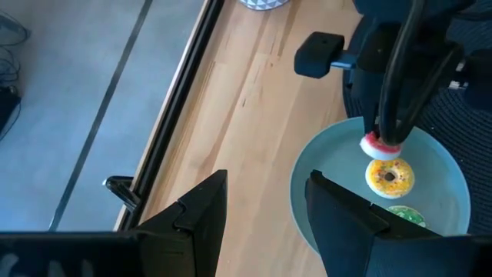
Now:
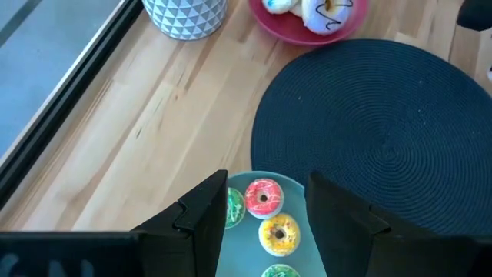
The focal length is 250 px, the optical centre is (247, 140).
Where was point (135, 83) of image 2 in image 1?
[233, 60]
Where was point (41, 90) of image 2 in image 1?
[153, 95]
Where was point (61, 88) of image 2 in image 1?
[179, 77]
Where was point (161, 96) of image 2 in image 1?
[257, 66]
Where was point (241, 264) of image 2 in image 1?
hidden
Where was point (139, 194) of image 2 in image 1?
[253, 155]
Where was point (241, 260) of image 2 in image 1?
hidden
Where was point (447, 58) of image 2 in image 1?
out of view
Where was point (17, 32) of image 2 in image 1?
[131, 53]
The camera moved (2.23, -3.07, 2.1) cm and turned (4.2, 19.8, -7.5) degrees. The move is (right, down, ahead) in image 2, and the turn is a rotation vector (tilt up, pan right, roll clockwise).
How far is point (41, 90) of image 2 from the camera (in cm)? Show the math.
Same point in image 1: (153, 95)
Lens distortion: small
Without the rotation = (153, 95) rotated by (-4.2, -19.8, 7.5) degrees = (45, 85)
Disparity in y = 85 − 90 = -5 px, too small to triangulate
Depth by eye ≈ 154.1 cm
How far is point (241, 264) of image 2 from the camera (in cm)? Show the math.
Same point in image 1: hidden, so can't triangulate
Depth by eye ≈ 31.2 cm
